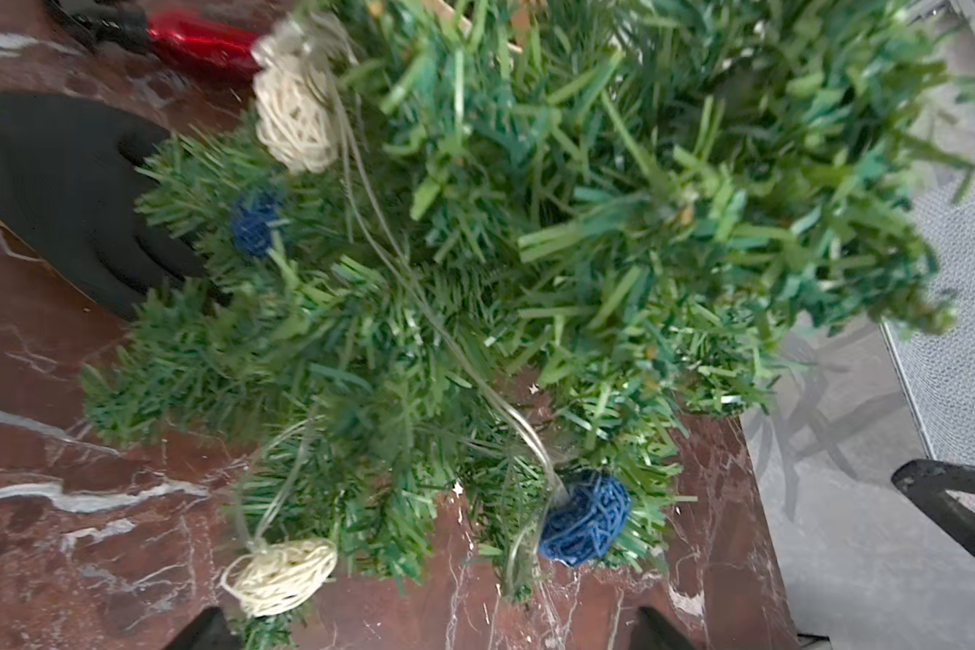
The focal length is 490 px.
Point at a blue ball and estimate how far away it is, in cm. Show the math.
Location: (580, 532)
Edges: (558, 561), (614, 478)
Span in pixels = sqrt((614 - 558)**2 + (561 - 478)**2) = 100 px
Physical span ~ 2.9 cm
Depth = focal length * physical span / span in pixels = 490 * 2.9 / 100 = 14.2 cm
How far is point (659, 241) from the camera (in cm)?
9.0
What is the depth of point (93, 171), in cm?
32.2
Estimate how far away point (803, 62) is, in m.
0.104
